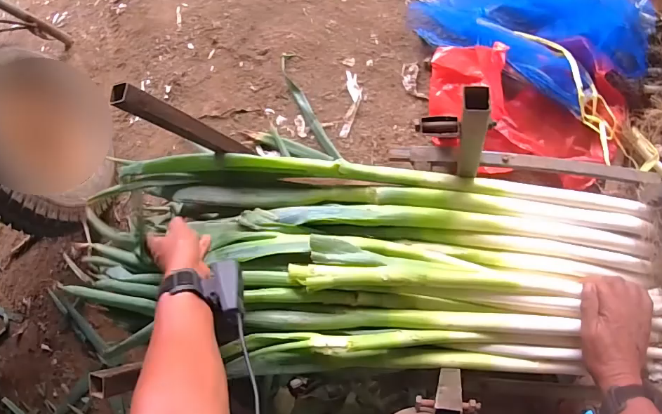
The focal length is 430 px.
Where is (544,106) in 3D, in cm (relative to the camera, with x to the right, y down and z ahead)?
(37.7, -19.3, 69.3)

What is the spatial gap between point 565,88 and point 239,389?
834mm

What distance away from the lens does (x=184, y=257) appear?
1.627ft

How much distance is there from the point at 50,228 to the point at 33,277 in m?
0.467

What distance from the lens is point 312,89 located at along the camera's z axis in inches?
34.47

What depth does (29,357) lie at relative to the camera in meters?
0.970

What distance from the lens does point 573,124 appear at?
66.7 cm

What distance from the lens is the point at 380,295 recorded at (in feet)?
1.708

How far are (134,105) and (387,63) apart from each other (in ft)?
1.771

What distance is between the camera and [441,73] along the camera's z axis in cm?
77.7

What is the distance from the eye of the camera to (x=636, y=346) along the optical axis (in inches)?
15.61

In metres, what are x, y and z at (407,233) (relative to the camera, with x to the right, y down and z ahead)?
(0.103, 0.035, 0.577)

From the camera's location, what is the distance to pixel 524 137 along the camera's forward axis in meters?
0.715

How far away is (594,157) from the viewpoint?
0.655 metres

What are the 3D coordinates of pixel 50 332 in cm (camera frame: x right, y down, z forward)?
(-77.8, 31.2, 96.8)

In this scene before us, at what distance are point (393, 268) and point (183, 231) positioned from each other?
0.884ft
